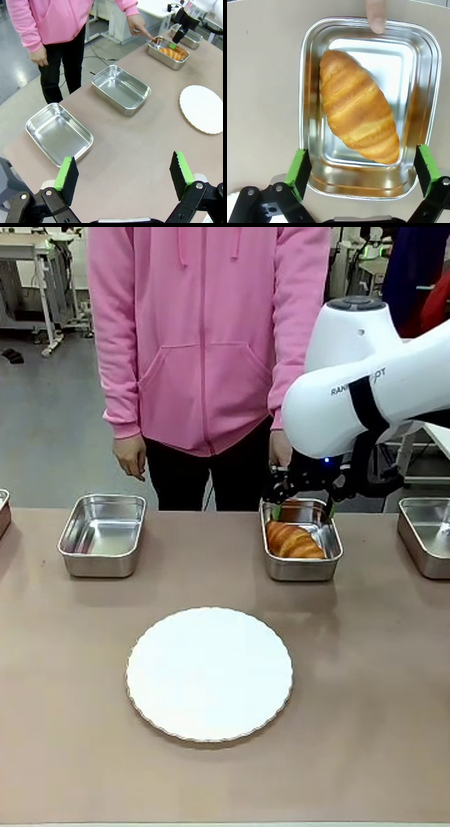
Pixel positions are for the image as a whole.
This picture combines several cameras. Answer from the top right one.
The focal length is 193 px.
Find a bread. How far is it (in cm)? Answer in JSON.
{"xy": [358, 106], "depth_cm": 18.4}
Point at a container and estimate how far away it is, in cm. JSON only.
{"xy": [424, 101], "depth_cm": 19.0}
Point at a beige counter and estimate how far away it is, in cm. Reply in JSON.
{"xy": [245, 85], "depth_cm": 23.4}
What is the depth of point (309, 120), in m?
0.20
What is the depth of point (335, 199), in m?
0.27
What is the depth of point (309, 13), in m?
0.21
